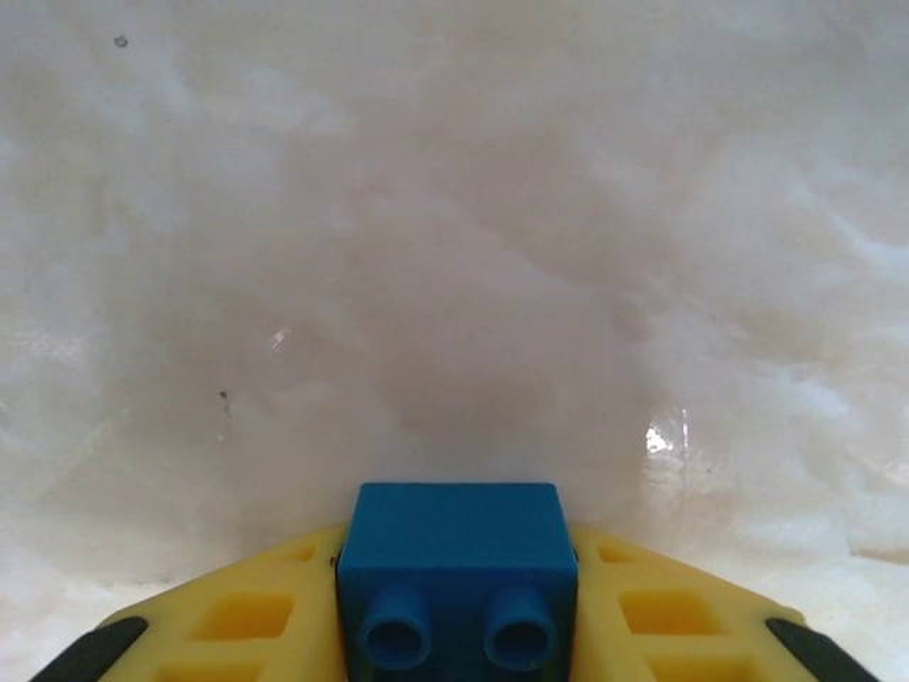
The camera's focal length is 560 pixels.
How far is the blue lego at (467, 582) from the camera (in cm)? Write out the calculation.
True size ≈ 3.1 cm
Endpoints: (337, 582), (575, 582)
Apparent size = 575 - 337 = 238 px
Depth = focal length × true size / apparent size = 560 × 3.1 / 238 = 7.3 cm
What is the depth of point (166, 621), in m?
0.062
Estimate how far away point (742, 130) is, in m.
0.071
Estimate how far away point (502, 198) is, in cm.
7.5
